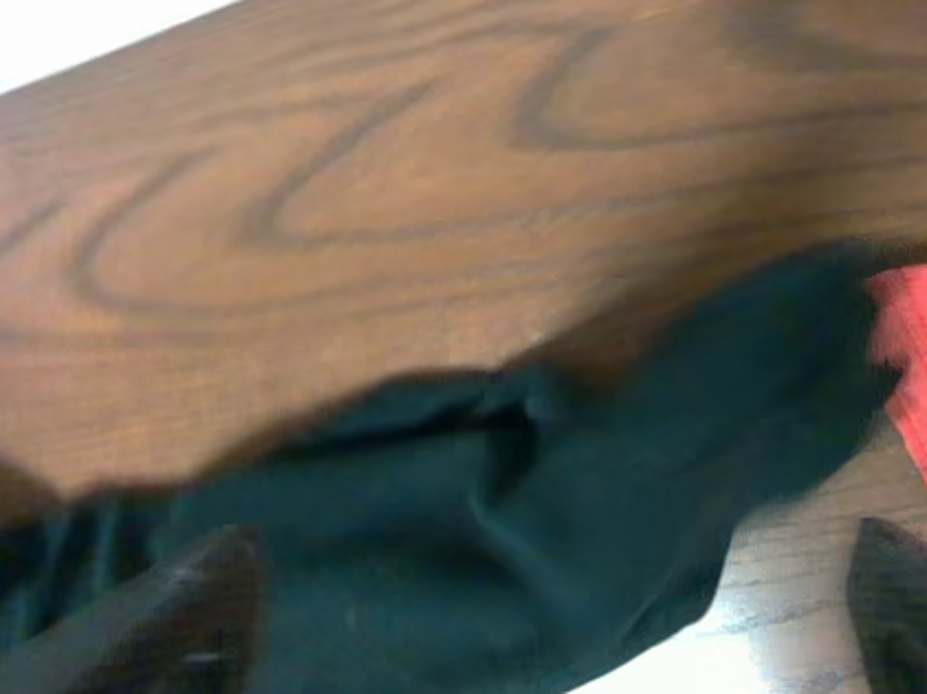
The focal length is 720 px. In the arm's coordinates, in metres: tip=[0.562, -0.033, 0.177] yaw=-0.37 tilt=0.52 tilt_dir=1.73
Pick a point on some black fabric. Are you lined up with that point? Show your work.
Black fabric: at (494, 521)
Going straight down, the gripper lands at: (682, 422)
Error right in the picture ~ -0.075 m
Error up in the picture ~ -0.043 m
Picture right, in the arm's axes = (cos(yaw), sin(yaw)) = (cos(-0.37), sin(-0.37)) = (0.932, -0.362)
Picture up, in the arm's axes = (-sin(yaw), cos(yaw)) = (0.362, 0.932)
Move = error right * picture right + error up * picture up = -0.075 * (0.932, -0.362) + (-0.043) * (0.362, 0.932) = (-0.085, -0.013) m
New position = tip + move = (0.562, -0.033) + (-0.085, -0.013) = (0.477, -0.046) m
Length of the move = sqrt((-0.085)**2 + (-0.013)**2) = 0.086 m
Lined up (within 0.02 m)? 0.086 >= 0.02, so no
